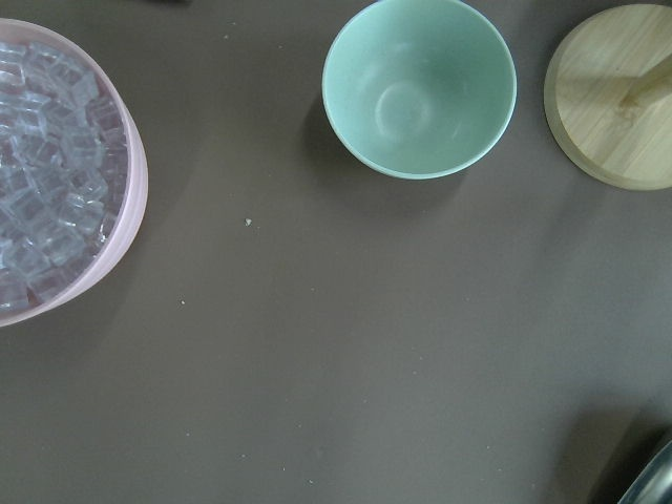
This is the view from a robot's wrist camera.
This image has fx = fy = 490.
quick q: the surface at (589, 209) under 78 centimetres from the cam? yes
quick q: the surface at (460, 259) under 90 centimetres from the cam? yes
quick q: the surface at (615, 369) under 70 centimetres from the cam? yes
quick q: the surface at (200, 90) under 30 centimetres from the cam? no
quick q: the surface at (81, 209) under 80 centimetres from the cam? yes
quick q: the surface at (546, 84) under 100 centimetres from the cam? yes
